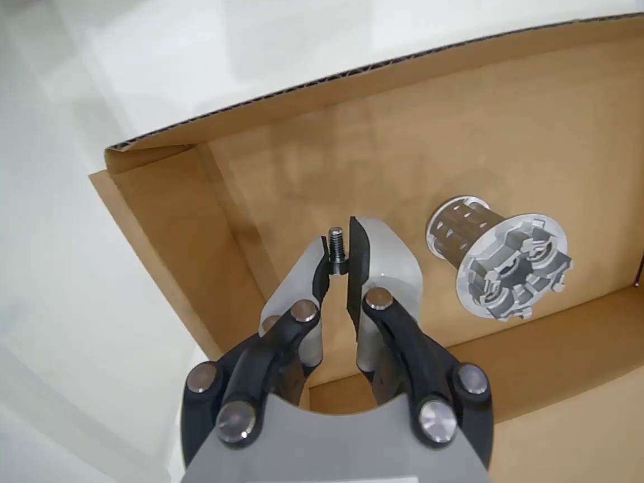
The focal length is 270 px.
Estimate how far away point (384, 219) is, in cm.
17.4
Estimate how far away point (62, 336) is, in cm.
18.6
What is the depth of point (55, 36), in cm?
11.7
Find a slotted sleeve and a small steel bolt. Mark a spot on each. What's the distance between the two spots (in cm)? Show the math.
Slotted sleeve: pixel (499, 265), depth ~ 11.6 cm
Small steel bolt: pixel (338, 252), depth ~ 11.7 cm
Gap across the image ~ 7.1 cm
Depth gap = 11.7 - 11.6 = 0.1 cm
Distance = sqrt(gap across the image**2 + depth gap**2) = sqrt(7.1**2 + 0.1**2) = 7.1 cm
